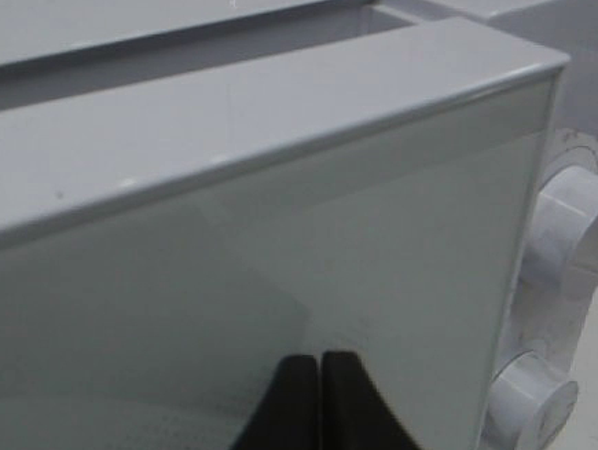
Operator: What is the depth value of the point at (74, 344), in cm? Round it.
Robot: Roughly 9 centimetres
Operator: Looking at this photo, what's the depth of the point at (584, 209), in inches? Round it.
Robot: Roughly 8 inches
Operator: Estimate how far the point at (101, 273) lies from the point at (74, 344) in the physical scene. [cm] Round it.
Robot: Roughly 1 centimetre
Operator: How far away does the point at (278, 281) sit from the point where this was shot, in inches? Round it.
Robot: Roughly 4 inches
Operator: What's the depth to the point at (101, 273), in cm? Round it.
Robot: Roughly 9 centimetres
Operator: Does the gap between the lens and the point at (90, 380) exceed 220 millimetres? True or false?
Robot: False
